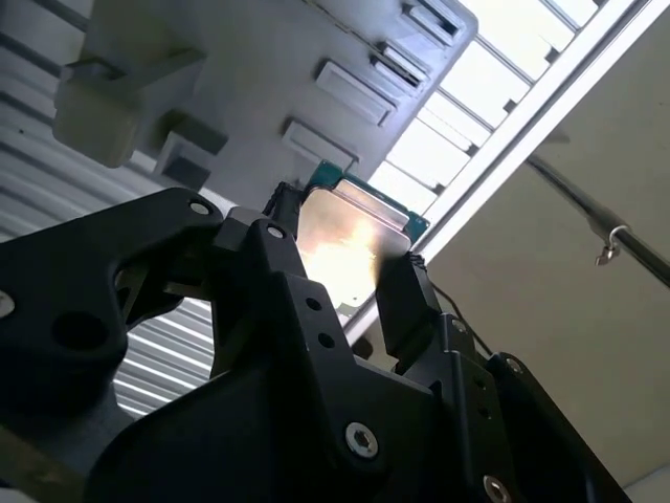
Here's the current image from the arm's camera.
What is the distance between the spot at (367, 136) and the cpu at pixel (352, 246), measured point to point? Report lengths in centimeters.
18.4
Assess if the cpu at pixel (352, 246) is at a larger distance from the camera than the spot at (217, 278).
Yes.
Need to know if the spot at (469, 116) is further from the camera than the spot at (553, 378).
No.
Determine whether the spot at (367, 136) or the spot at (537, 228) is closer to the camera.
spot at (367, 136)
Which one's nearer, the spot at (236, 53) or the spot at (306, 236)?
spot at (306, 236)
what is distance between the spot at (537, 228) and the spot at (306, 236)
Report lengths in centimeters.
132.3
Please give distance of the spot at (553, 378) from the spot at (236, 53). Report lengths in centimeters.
182.5
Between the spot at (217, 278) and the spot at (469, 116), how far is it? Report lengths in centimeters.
26.7
